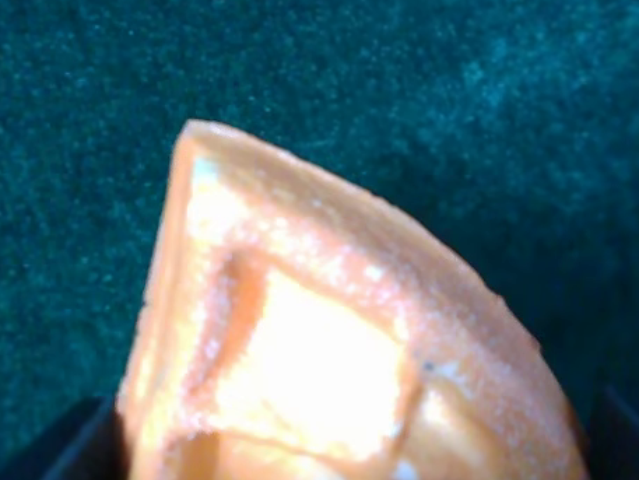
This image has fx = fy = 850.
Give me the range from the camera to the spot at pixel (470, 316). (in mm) 96
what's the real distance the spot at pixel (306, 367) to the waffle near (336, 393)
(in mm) 4
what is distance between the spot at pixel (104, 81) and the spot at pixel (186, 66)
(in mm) 19
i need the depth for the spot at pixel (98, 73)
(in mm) 197
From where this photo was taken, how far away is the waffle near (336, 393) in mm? 94
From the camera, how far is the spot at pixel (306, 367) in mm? 94
